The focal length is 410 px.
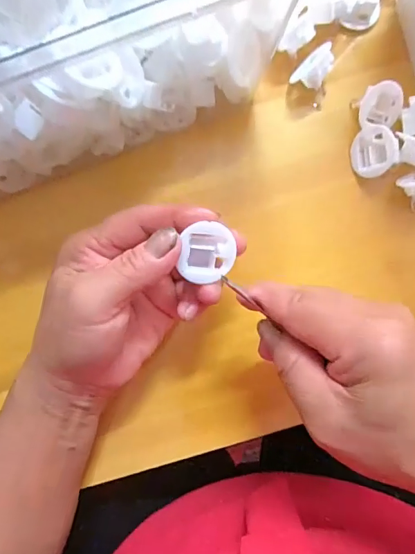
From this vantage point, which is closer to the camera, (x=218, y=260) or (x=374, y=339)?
(x=374, y=339)

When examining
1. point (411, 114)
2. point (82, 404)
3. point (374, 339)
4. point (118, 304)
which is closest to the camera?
point (374, 339)

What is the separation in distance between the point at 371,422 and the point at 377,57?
0.817 ft

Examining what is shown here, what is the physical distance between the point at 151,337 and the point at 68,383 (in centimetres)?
5.2

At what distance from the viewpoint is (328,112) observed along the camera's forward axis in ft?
0.956

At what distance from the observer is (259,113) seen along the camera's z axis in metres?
0.292

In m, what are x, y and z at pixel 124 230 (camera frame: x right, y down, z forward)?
(-0.044, -0.025, 0.217)

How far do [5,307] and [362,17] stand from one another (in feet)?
1.076

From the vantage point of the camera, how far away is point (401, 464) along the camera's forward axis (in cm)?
16.7

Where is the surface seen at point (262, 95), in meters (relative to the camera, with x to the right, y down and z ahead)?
(0.039, -0.128, 0.292)

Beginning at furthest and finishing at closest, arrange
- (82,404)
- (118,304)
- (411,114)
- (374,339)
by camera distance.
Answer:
(411,114) → (82,404) → (118,304) → (374,339)

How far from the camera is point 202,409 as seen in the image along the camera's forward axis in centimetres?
28.5

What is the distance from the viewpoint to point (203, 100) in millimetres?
270

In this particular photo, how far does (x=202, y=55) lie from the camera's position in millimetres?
230

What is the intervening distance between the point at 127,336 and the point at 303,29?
23.0 cm

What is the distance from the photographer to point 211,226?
21.3 centimetres

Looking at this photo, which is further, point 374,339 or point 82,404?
point 82,404

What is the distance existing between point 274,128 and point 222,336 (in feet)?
0.497

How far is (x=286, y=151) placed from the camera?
295 mm

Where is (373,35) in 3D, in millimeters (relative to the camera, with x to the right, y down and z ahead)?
(116, -168, 288)

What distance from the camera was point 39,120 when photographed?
0.213 m

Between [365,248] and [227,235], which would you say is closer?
[227,235]
